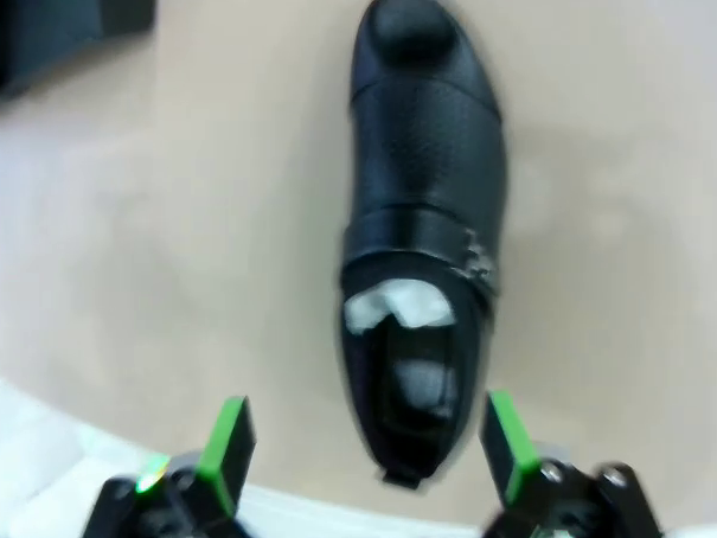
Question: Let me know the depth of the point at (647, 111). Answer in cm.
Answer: The z-distance from the camera to the point at (647, 111) is 20.9 centimetres.

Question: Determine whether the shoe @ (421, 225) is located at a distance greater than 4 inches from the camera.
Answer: yes

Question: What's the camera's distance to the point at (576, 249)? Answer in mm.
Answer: From the viewpoint of this photo, the point at (576, 249) is 241 millimetres away.

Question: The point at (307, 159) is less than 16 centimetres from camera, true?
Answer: no

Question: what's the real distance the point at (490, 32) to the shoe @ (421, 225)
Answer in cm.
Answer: A string stretched from the point at (490, 32) to the shoe @ (421, 225) would measure 14.3 centimetres.

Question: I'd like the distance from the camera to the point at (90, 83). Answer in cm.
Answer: From the lens, the point at (90, 83) is about 32.1 centimetres away.

